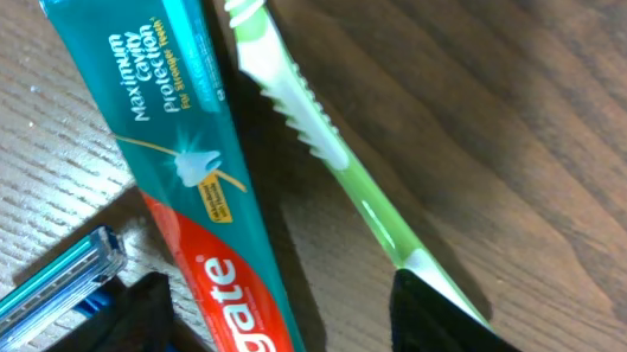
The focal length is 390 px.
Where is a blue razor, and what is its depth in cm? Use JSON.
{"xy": [44, 294], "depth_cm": 8.6}
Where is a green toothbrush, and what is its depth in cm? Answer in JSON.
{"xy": [302, 107], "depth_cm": 9.0}
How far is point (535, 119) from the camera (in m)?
0.110
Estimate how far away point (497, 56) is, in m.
0.104
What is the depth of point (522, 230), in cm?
11.7
